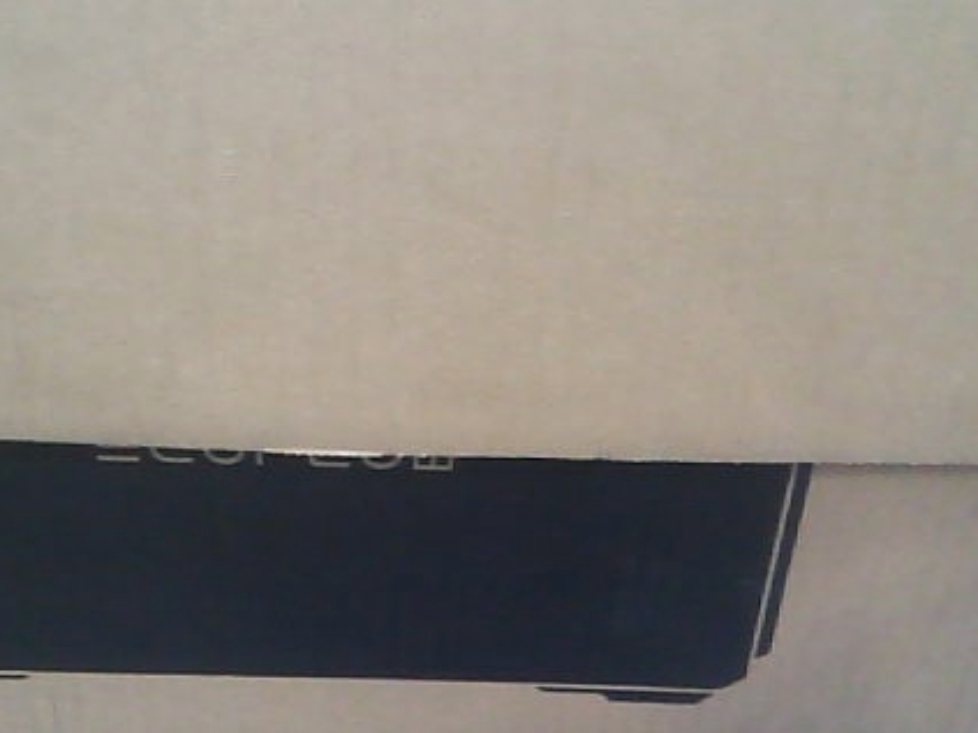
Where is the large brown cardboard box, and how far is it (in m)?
(225, 371), 0.240 m
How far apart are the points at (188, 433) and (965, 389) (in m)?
0.17
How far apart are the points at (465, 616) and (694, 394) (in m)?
0.09
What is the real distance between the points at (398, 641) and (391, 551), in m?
0.03
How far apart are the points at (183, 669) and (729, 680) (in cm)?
14.4
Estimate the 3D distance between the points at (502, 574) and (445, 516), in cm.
2.2
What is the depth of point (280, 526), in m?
0.28
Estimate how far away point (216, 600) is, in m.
0.29
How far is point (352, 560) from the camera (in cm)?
28.3
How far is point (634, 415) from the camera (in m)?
0.25
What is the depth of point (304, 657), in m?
0.30
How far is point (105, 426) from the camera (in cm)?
24.7
